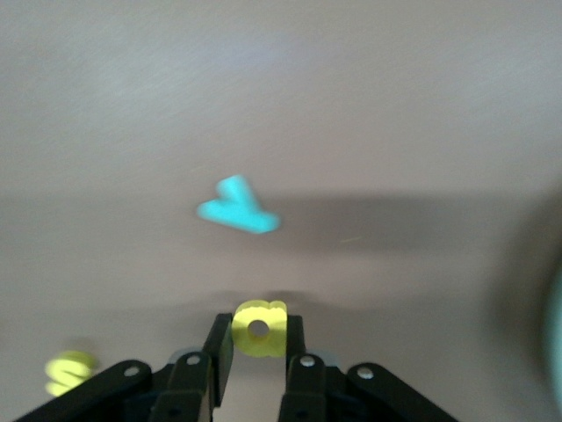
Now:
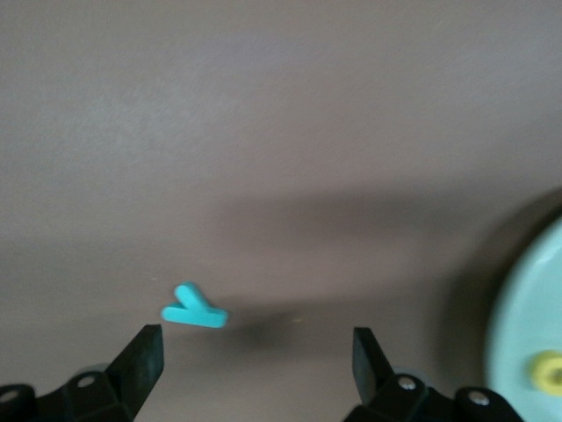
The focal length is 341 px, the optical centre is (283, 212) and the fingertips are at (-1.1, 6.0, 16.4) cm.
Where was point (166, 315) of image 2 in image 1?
[205, 210]
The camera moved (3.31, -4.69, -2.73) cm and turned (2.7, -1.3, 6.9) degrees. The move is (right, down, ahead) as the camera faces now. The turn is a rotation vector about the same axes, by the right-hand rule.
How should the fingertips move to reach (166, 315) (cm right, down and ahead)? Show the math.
Match in image 1: (205, 210)
Lens distortion: small
With the camera's turn undone = (205, 210) rotated by (-2.7, 1.3, -6.9) degrees = (214, 235)
Shift in y = 235 - 315 = -80 px
Pixels from centre = 235 - 212 = 23 px
Depth = (focal length * move down - pixels from centre * move ahead) / shift = (341 * (-4.69) - 23 * (-2.73)) / (-80) = (-1599.29 - (-62.79)) / (-80) = -1536.5 / (-80) = 19.2 cm
Right of the camera = (x - centre x) * depth / focal length = (166 - 283) * 19.2 / 341 = -6.6 cm
Down from the camera = (y - centre y) * depth / focal length = (315 - 212) * 19.2 / 341 = 5.8 cm
Offset = (right, down, depth) - fingertips = (-6.6, 5.8, 19.2) - (-1.1, 6.0, 16.4) = (-5.5, -0.2, 2.8) cm
Between the fingers? no
